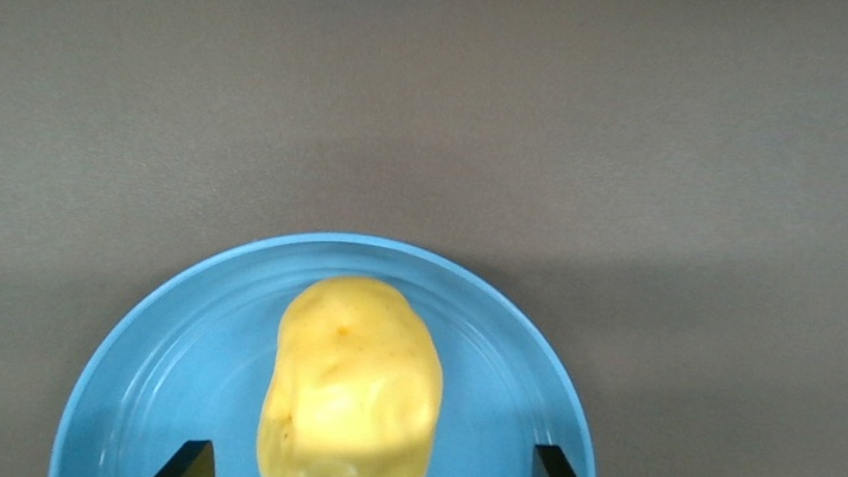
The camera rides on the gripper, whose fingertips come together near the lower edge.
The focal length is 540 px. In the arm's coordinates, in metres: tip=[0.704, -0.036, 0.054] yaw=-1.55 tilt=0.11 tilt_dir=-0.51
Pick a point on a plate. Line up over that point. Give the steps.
Plate: pixel (179, 373)
Spot straight below the gripper: (378, 450)
Gap right in the image ≈ -0.077 m
Gap up in the image ≈ 0.017 m
Image right, in the arm's axes = (cos(yaw), sin(yaw)) = (cos(-1.55), sin(-1.55)) = (0.021, -1.000)
Image up, in the arm's axes = (-sin(yaw), cos(yaw)) = (1.000, 0.021)
Move = gap right · image right + gap up · image up = -0.077 · (0.021, -1.000) + 0.017 · (1.000, 0.021) = (0.015, 0.077) m
New position = tip + move = (0.704, -0.036) + (0.015, 0.077) = (0.719, 0.041) m
Distance to move = √(0.015² + 0.077²) = 0.078 m
Lined up already (within 0.02 m)? 0.078 ≥ 0.02, so no
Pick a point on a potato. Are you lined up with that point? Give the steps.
Potato: pixel (352, 403)
Spot straight below the gripper: (378, 450)
Gap right in the image ≈ -0.008 m
Gap up in the image ≈ 0.015 m
Image right, in the arm's axes = (cos(yaw), sin(yaw)) = (cos(-1.55), sin(-1.55)) = (0.021, -1.000)
Image up, in the arm's axes = (-sin(yaw), cos(yaw)) = (1.000, 0.021)
Move = gap right · image right + gap up · image up = -0.008 · (0.021, -1.000) + 0.015 · (1.000, 0.021) = (0.015, 0.008) m
New position = tip + move = (0.704, -0.036) + (0.015, 0.008) = (0.719, -0.028) m
Distance to move = √(0.015² + 0.008²) = 0.017 m
Lined up (within 0.02 m)? 0.017 < 0.02, so yes
